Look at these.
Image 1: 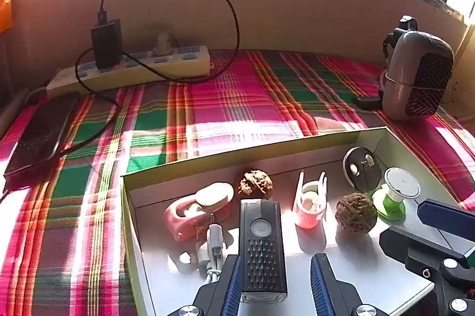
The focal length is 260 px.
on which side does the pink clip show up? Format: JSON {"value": "right"}
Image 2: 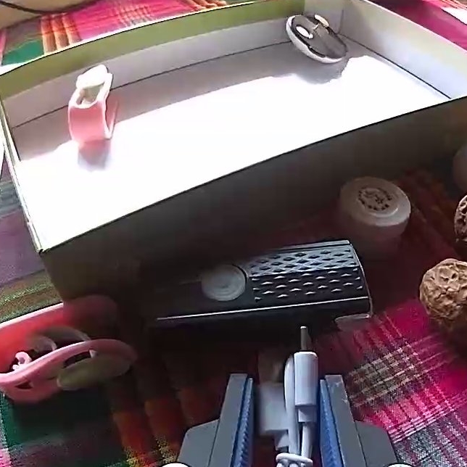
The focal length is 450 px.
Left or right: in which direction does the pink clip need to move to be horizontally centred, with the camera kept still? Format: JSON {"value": "right"}
